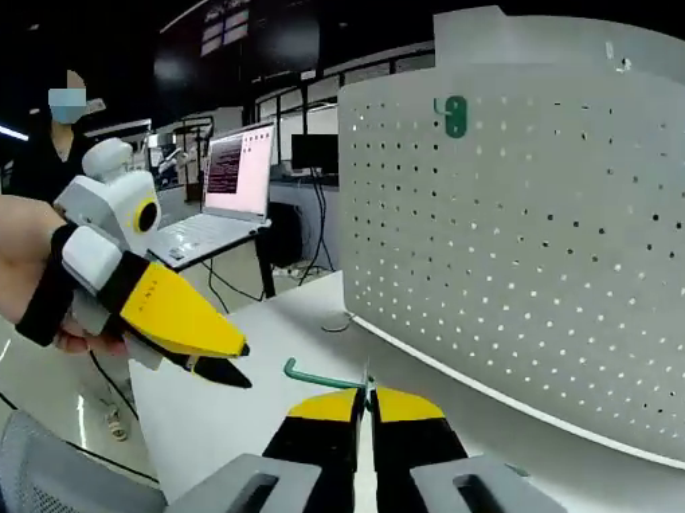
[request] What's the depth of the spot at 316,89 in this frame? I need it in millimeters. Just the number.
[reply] 4459
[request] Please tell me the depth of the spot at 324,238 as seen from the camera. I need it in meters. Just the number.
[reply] 2.534
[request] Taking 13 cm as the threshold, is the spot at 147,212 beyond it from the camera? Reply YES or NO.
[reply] YES
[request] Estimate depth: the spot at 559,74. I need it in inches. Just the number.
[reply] 5.9
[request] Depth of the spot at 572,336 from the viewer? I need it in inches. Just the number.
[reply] 8.0
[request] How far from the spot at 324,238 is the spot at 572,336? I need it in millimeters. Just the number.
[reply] 2376
